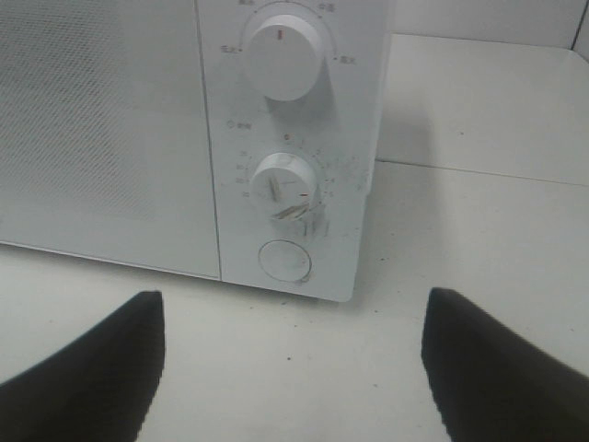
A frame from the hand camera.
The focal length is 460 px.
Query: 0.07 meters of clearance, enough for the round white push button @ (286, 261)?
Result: yes
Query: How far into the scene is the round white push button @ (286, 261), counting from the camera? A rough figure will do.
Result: about 0.31 meters
